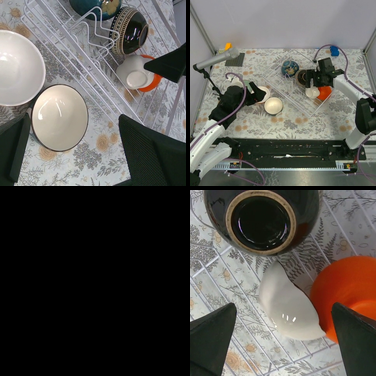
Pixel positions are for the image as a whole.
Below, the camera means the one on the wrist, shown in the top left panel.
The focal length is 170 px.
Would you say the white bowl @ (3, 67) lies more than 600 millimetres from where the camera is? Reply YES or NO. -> NO
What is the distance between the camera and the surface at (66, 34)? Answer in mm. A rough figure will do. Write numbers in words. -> Two hundred forty-eight millimetres
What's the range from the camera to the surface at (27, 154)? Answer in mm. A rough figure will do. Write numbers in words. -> Two hundred ninety-three millimetres
